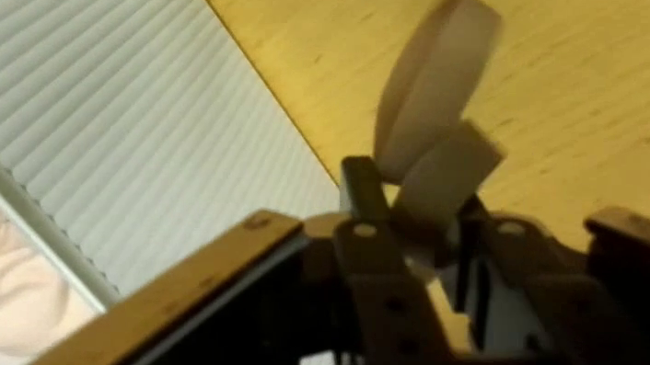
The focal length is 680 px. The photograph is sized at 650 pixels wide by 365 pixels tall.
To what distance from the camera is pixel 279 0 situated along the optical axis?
305 mm

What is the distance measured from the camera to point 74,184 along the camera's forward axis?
21.7 cm

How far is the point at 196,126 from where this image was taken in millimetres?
279

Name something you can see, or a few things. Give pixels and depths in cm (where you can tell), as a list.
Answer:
- rubber bands (443,88)
- counter (619,5): 26.2 cm

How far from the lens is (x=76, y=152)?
0.221 m

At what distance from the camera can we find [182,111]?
27.5 cm

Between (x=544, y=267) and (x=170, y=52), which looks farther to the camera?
(x=170, y=52)

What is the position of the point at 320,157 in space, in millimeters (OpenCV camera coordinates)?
(-2, -13, 356)

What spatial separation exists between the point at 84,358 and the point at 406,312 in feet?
0.146

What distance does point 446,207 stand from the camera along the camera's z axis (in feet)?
0.467

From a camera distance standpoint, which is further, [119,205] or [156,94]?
[156,94]

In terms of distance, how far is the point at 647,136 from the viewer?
294mm

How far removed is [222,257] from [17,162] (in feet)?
0.381

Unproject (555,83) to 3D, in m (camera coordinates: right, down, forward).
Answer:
(0.097, -0.042, 0.290)

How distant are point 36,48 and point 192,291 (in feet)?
0.494

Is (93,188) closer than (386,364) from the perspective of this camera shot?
No

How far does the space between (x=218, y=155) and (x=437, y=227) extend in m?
0.161

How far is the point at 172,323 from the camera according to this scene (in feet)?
0.319
